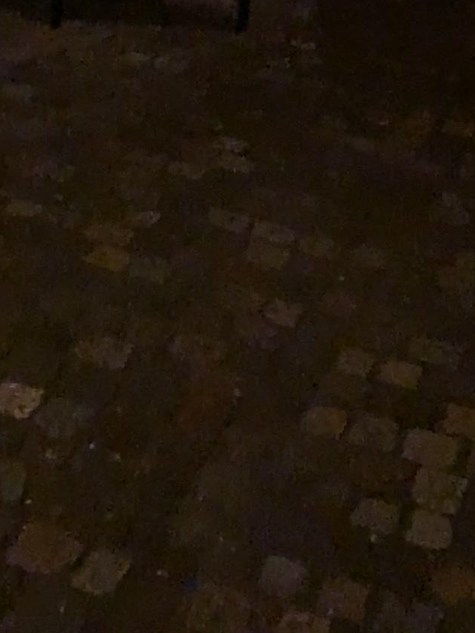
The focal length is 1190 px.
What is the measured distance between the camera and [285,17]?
12.7 ft

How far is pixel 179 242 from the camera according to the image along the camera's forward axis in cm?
254

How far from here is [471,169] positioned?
3039mm

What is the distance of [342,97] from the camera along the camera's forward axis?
337cm

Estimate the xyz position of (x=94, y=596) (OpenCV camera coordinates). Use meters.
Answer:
(-0.20, 0.39, 1.70)

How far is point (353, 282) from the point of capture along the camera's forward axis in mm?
2492

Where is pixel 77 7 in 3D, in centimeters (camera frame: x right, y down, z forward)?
(-50, -98, 370)

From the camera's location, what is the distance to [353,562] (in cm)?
181

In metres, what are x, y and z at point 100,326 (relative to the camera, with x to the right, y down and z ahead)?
(-0.26, 0.02, 2.24)

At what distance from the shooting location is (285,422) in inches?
82.0

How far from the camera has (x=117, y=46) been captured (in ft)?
11.4

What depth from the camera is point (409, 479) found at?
1983 millimetres
